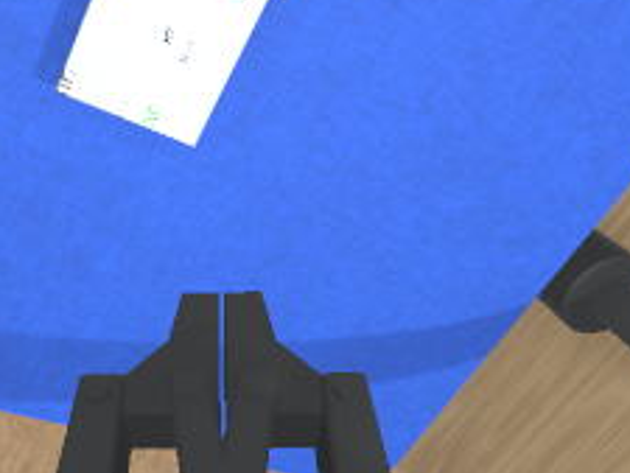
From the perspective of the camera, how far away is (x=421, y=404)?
629mm

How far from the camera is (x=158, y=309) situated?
0.468 metres

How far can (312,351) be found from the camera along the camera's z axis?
0.545m

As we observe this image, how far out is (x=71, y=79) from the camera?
31.3 cm

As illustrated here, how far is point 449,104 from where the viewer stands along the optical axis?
0.452 meters

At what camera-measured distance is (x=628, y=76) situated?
0.490 metres
